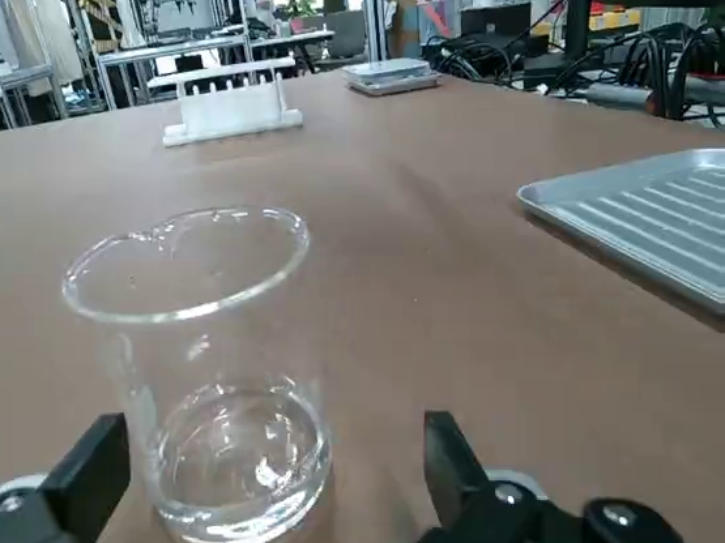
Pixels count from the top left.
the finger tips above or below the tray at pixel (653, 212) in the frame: below
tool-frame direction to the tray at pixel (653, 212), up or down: up
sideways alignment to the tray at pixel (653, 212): 24.8 centimetres to the right
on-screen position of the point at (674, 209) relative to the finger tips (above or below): above
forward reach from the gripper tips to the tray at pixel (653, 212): 20.1 centimetres
